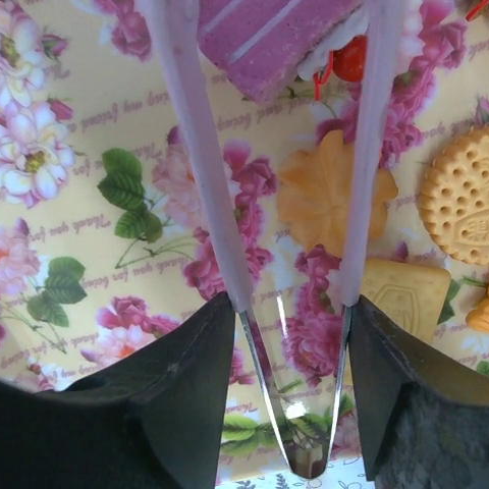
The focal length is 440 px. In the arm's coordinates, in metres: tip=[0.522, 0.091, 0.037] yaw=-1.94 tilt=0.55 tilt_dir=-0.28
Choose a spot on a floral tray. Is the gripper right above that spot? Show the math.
Floral tray: at (53, 247)
Where the gripper would land: (295, 276)
Gap right in the picture ≈ -0.096 m
Gap up in the picture ≈ 0.011 m
Picture right, in the arm's axes = (cos(yaw), sin(yaw)) = (cos(-1.94), sin(-1.94)) = (-0.361, -0.933)
Picture up, in the arm's axes = (-sin(yaw), cos(yaw)) = (0.933, -0.361)
Move = gap right × picture right + gap up × picture up = -0.096 × (-0.361, -0.933) + 0.011 × (0.933, -0.361) = (0.045, 0.086) m
Goal = tip + move = (0.522, 0.091) + (0.045, 0.086) = (0.567, 0.177) m
Length of the move = √(0.045² + 0.086²) = 0.097 m
Lined up (within 0.02 m)? 0.097 ≥ 0.02, so no
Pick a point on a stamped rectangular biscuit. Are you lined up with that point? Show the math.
Stamped rectangular biscuit: at (404, 287)
Where the gripper would land: (295, 276)
Gap right in the picture ≈ 0.040 m
Gap up in the picture ≈ -0.002 m
Picture right, in the arm's axes = (cos(yaw), sin(yaw)) = (cos(-1.94), sin(-1.94)) = (-0.361, -0.933)
Picture up, in the arm's axes = (-sin(yaw), cos(yaw)) = (0.933, -0.361)
Move = gap right × picture right + gap up × picture up = 0.040 × (-0.361, -0.933) + (-0.002) × (0.933, -0.361) = (-0.016, -0.037) m
Goal = tip + move = (0.522, 0.091) + (-0.016, -0.037) = (0.506, 0.054) m
Length of the move = √((-0.016)² + (-0.037)²) = 0.040 m
Lined up (within 0.02 m)? 0.040 ≥ 0.02, so no
